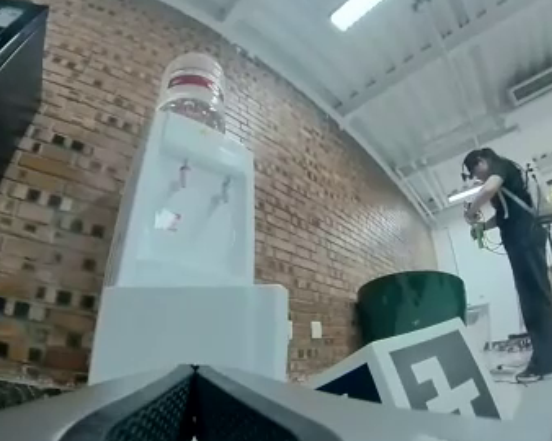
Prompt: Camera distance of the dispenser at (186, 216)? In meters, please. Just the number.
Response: 0.51

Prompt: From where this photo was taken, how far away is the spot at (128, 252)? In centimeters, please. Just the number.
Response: 36

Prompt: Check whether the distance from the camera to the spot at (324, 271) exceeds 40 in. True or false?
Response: True.

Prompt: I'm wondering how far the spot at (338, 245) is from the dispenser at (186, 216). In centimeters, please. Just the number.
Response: 142

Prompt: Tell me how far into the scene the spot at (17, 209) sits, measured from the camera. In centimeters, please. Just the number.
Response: 46

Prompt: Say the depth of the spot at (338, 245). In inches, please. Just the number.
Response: 70

